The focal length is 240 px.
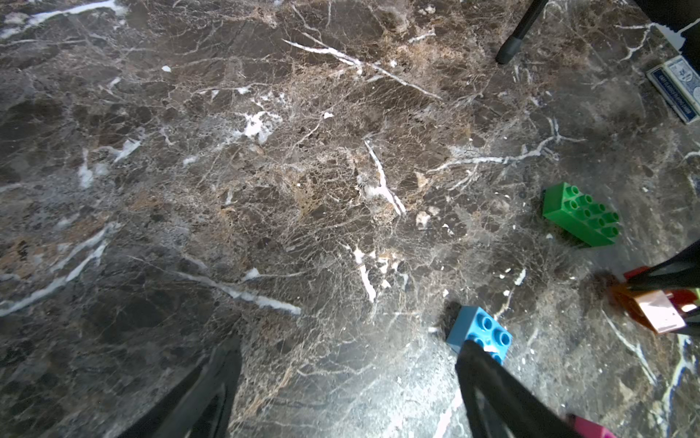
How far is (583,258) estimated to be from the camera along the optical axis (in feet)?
0.802

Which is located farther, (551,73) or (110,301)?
(551,73)

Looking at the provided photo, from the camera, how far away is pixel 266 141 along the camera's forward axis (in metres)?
0.204

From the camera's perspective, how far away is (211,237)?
0.173 m

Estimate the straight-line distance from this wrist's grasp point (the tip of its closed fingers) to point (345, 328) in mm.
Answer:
85

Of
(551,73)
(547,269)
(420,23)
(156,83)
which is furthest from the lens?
(551,73)

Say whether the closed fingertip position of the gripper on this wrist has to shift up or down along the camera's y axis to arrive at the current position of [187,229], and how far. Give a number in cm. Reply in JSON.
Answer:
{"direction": "up", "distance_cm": 3.9}

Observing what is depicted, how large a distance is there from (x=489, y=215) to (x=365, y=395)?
0.592ft

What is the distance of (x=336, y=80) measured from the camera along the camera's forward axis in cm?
23.9

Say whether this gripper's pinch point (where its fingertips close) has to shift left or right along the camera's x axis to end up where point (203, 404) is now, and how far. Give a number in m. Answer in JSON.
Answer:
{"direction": "left", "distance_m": 0.041}

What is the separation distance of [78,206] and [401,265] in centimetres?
22.9

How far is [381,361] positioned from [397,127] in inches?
7.42

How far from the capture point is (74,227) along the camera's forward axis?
0.157 metres

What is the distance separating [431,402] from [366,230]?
0.407 feet

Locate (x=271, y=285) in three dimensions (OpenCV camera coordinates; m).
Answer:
(-0.051, 0.048, 0.173)

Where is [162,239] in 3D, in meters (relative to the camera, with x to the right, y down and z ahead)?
(-0.122, 0.017, 0.166)

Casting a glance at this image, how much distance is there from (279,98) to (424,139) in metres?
0.141

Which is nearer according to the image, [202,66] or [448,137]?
[202,66]

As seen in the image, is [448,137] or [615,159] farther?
[615,159]

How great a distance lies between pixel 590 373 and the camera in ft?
0.688

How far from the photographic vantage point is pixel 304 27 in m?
0.249

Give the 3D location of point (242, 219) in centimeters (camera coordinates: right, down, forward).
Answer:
(-7.5, 0.5, 18.1)

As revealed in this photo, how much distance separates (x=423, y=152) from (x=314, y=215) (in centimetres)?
12.2

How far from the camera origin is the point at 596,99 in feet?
1.079

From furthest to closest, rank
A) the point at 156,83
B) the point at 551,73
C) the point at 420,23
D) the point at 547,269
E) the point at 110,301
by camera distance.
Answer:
the point at 551,73 → the point at 420,23 → the point at 547,269 → the point at 156,83 → the point at 110,301

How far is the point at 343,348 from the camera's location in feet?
0.563

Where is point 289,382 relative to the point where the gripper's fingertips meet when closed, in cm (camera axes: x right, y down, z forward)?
(-3.5, 5.2, 6.3)
